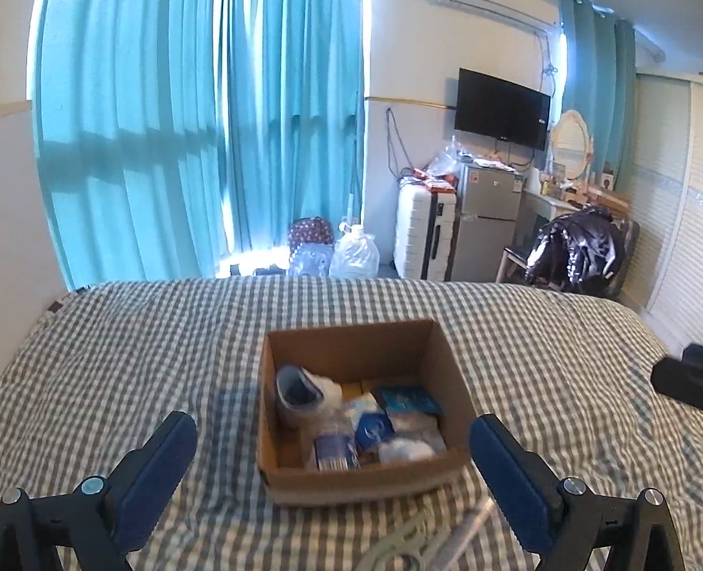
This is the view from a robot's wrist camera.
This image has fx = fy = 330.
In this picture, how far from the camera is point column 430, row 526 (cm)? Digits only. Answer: 28.6
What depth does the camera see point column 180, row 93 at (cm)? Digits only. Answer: 121.2
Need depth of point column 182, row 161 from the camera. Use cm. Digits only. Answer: 134.5
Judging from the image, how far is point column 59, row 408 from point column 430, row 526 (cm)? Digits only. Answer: 55.1
